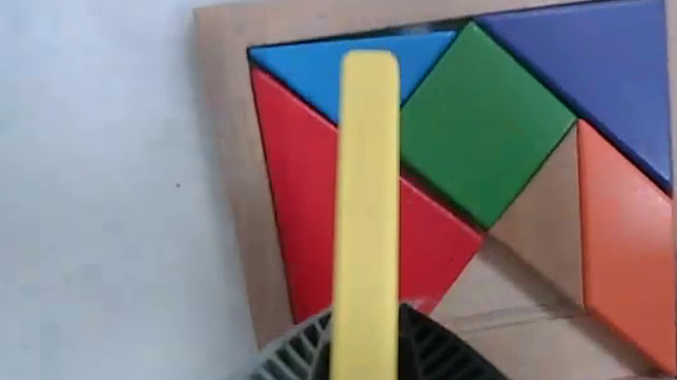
* **distance camera to the light blue triangle at (307, 67):** 13 centimeters
* **the green square width:** 3 centimeters
* **camera range to the orange parallelogram:** 15 centimeters
